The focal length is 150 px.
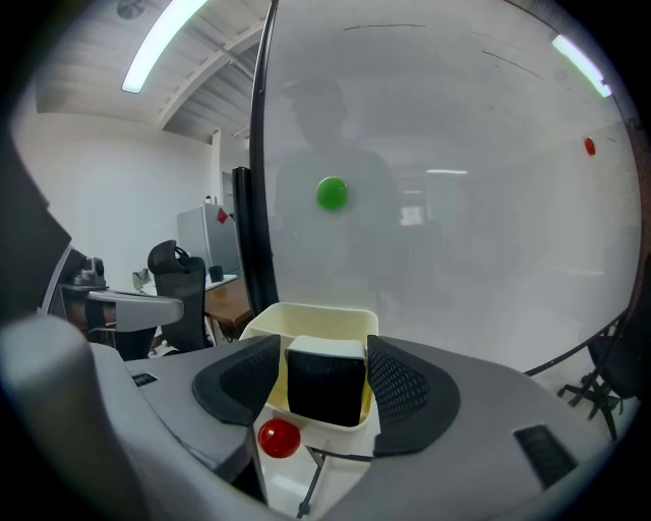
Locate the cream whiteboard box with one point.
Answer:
[304, 311]

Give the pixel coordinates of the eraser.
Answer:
[327, 385]

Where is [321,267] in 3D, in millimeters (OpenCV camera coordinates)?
(-1, 9, 172)

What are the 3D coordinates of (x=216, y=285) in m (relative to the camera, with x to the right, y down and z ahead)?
(-0.893, 0.218, 1.130)

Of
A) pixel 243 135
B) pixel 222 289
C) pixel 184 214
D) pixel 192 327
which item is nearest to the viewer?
pixel 192 327

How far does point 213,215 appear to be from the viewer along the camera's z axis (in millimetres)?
1730

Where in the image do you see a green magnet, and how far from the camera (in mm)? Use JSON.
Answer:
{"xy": [333, 191], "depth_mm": 148}

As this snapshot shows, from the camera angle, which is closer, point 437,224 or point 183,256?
point 437,224

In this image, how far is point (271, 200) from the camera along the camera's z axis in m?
0.171

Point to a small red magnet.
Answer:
[589, 147]

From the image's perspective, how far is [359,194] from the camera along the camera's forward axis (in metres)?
0.144

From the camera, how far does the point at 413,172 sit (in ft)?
0.411

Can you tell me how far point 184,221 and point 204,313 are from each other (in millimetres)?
1815

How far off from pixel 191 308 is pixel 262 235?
835mm

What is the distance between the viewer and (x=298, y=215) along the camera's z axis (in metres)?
0.166

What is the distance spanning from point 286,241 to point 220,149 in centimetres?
332.9

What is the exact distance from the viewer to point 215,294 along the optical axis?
3.153 ft

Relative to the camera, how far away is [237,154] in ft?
8.204

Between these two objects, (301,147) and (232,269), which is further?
(232,269)

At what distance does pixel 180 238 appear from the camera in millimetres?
1774

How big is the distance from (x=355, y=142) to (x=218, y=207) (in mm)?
2287
